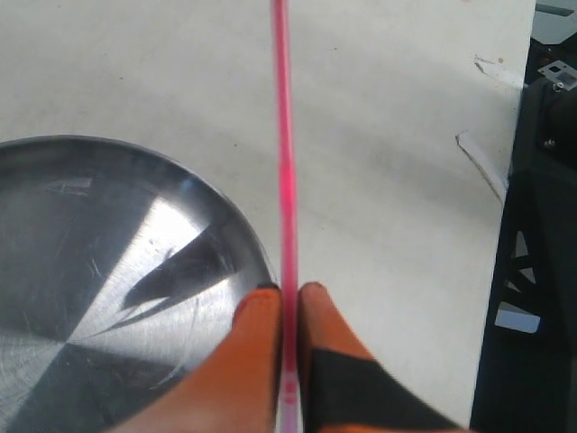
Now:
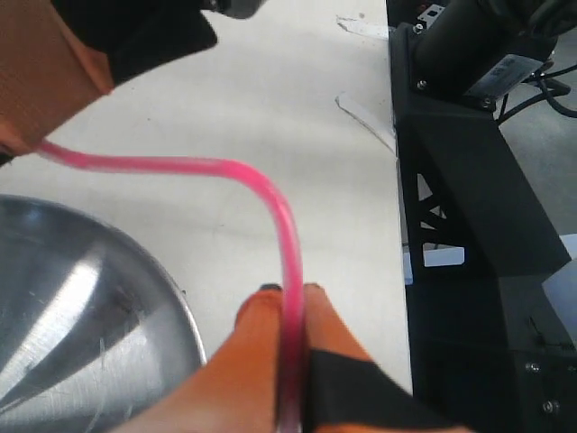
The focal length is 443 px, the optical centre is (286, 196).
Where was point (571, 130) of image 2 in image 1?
out of view
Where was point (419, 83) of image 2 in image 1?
[547, 141]
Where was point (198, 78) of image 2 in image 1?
[332, 84]
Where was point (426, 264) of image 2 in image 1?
[498, 324]
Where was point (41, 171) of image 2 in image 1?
[181, 135]
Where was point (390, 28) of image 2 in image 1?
[527, 79]
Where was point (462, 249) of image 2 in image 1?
[537, 318]
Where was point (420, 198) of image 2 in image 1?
[515, 255]
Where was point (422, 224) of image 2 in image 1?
[508, 283]
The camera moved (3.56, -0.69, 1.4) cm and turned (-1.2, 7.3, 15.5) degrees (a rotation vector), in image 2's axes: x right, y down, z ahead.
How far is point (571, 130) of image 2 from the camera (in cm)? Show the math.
Match in image 1: out of view, so can't triangulate
Depth by eye ≈ 145.2 cm
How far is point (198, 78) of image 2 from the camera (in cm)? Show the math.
Match in image 1: (332, 84)
Lens distortion: small
Corrected for the turn = (332, 84) rotated by (1.2, -7.3, -15.5) degrees = (243, 74)
Disparity in x = 243 − 198 = 45 px
Pixels from centre = 243 − 286 = -43 px
Depth = (focal length × move right − pixels from centre × move ahead) ÷ disparity = (443 × 3.56 − (-43) × 1.4) ÷ 45 = (1577.08 − (-60.2)) ÷ 45 = 1637.28 ÷ 45 = 36.4 cm
